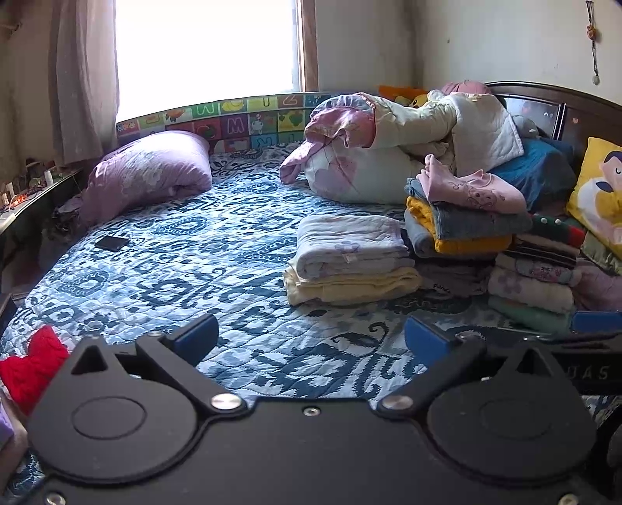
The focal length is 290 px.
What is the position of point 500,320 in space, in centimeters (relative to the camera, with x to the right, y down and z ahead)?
(40.4, 15.1, 51.6)

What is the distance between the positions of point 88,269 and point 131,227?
11.86 inches

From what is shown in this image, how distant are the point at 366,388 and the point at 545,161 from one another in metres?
0.87

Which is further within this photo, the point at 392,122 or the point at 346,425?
the point at 392,122

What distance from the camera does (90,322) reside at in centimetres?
54.0

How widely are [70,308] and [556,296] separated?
3.855 ft

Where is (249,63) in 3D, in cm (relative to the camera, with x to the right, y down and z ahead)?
(-40.0, -119.6, 154.5)

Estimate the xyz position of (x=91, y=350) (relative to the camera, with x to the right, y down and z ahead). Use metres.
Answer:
(-0.074, 0.034, 0.072)

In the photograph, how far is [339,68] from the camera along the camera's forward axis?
1.60m

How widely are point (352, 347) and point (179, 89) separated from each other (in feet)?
5.79

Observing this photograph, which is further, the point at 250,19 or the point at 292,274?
the point at 250,19

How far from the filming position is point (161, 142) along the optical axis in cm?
125.6

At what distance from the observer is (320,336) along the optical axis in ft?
1.74

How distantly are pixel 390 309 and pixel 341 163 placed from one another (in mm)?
602

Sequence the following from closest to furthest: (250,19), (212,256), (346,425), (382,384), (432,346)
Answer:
(346,425)
(432,346)
(382,384)
(212,256)
(250,19)

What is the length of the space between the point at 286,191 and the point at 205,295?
0.72m

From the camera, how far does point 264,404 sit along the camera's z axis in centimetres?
6.0

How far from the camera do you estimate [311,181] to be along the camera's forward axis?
116.2 centimetres

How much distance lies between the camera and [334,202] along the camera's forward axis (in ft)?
3.60

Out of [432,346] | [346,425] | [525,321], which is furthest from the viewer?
[525,321]

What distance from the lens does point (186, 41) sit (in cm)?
133.2

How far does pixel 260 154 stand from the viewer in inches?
67.23

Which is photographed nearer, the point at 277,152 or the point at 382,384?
the point at 382,384
